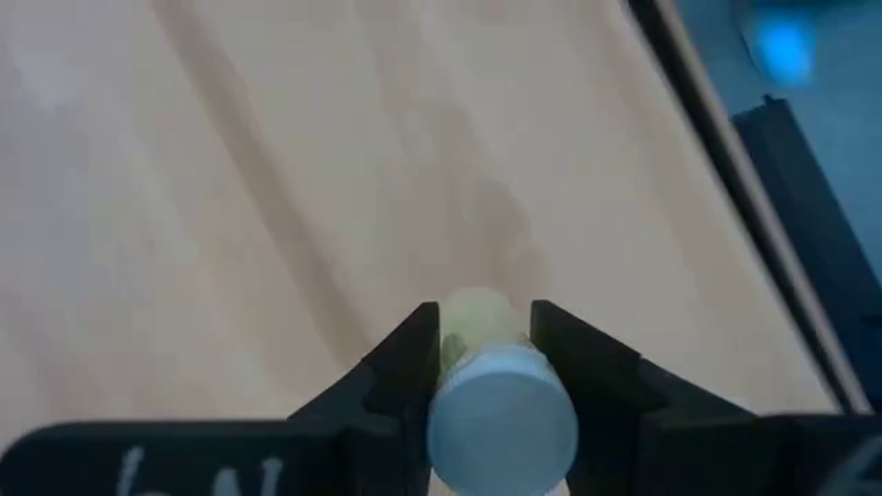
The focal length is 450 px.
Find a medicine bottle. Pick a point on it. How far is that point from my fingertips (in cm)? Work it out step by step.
Where the fingertips would meet: at (481, 317), depth ≈ 10.9 cm
Medicine bottle: at (491, 386), depth ≈ 7.2 cm
Forward = object depth - fingertip depth = 7.2 - 10.9 = -3.7 cm
Right of the fingertips ≈ -0.2 cm
Down from the fingertips ≈ 0.5 cm
Straight-line distance = √(forward² + right² + down²) = √((-3.7)² + (-0.2)² + 0.5²) = 3.7 cm
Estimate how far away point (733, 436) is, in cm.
4.2
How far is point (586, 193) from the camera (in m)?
0.225
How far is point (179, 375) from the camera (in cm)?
29.1
